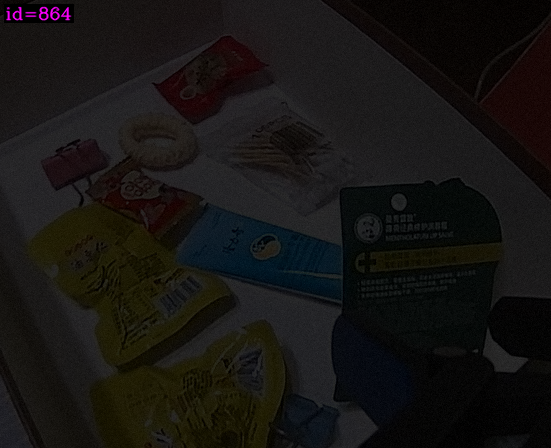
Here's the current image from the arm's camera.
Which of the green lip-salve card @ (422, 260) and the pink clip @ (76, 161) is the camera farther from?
pink clip
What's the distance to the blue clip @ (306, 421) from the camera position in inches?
12
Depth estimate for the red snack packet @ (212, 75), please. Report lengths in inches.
17
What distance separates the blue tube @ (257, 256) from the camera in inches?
14
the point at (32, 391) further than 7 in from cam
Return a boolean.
true
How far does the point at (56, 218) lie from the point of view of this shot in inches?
14
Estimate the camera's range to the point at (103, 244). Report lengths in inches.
14
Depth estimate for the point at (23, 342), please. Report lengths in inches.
12
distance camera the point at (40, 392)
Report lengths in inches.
11
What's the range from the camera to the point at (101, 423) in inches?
12
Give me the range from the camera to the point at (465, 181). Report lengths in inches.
13
